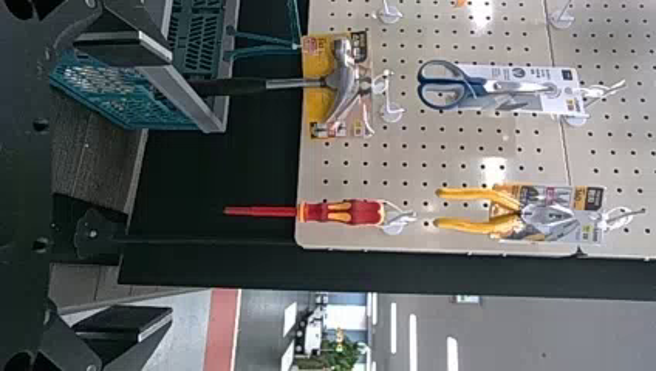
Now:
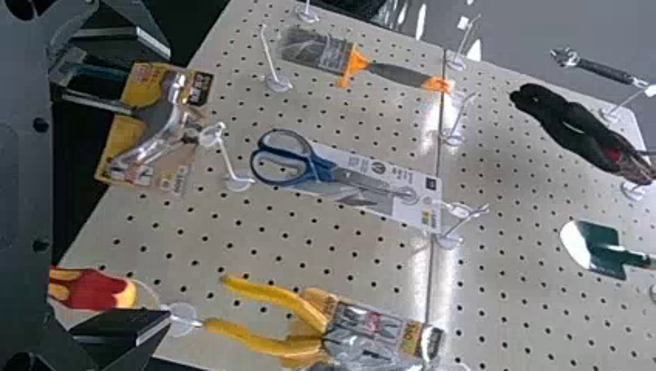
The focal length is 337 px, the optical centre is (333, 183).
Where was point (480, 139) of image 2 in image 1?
[589, 14]
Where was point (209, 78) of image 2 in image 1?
[363, 35]
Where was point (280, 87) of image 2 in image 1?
[392, 18]
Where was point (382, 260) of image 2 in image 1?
[524, 148]
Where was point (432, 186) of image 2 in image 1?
[568, 76]
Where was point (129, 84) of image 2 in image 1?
[305, 60]
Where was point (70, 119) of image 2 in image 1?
[235, 98]
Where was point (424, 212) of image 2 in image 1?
[568, 101]
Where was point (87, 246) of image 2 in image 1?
[308, 189]
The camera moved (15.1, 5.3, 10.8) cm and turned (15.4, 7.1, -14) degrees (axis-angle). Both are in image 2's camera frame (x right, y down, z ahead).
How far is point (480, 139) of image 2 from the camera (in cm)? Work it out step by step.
Match in image 1: (589, 14)
Lens distortion: small
Without the rotation = (589, 14) rotated by (-15.4, -7.1, 14) degrees = (533, 175)
Parallax in x = 533 − 480 = 53 px
Pixels from centre = 533 − 333 = 200 px
Depth = (focal length × move right − pixels from centre × move ahead) / parallax = (337 × 15.1 − 200 × 10.8) / 53 = (5088.7 − 2160) / 53 = 2928.7 / 53 = 55.3 cm
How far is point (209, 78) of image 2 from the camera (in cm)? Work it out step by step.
Match in image 1: (363, 35)
Lens distortion: small
Without the rotation = (363, 35) rotated by (-15.4, -7.1, 14) degrees = (342, 139)
Parallax in x = 342 − 209 = 133 px
Pixels from centre = 342 − 333 = 9 px
Depth = (focal length × move right − pixels from centre × move ahead) / parallax = (337 × 15.1 − 9 × 10.8) / 133 = (5088.7 − 97.2) / 133 = 4991.5 / 133 = 37.5 cm
